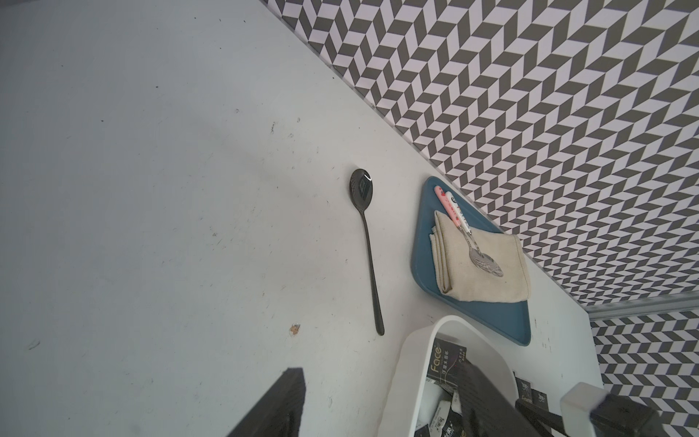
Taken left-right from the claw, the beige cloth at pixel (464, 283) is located 0.162m to the right.
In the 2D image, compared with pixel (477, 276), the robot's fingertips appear lower.
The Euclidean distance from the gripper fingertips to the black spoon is 0.284m.
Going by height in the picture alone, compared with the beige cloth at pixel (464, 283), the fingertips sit lower.
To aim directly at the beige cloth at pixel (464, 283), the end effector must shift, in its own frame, down.
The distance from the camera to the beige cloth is 0.399m.
